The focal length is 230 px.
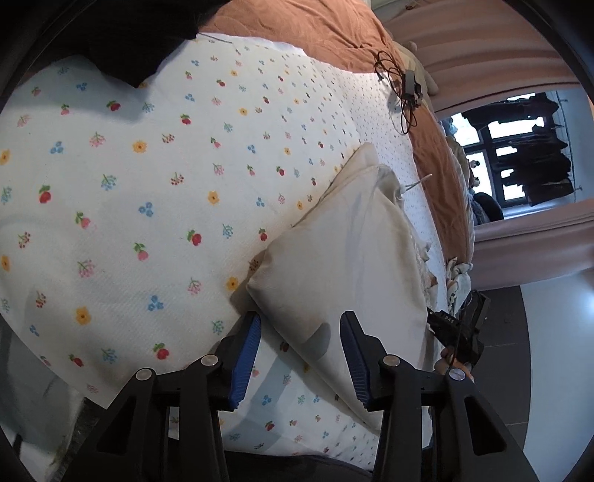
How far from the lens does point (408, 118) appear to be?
612 mm

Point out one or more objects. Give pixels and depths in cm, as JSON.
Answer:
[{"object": "jacket", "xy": [353, 259], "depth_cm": 18.7}]

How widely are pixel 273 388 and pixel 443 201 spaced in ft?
3.247

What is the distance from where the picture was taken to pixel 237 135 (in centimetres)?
12.9

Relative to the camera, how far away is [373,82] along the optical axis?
0.509m

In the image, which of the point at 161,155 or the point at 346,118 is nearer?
the point at 161,155

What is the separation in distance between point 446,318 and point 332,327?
329 mm

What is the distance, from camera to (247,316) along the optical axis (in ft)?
0.366

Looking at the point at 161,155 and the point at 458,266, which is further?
the point at 458,266

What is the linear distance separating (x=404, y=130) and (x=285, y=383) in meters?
0.803

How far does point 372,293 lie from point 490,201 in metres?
2.402

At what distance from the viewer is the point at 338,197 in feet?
0.594

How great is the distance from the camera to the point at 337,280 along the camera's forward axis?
16.2 centimetres

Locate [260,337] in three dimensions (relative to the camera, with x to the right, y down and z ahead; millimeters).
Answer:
(-20, 41, 113)

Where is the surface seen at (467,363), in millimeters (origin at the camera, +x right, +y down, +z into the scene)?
(303, 188, 293)

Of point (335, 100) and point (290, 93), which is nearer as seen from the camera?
point (290, 93)

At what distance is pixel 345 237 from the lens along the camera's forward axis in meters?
0.180

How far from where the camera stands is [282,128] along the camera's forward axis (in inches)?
6.62
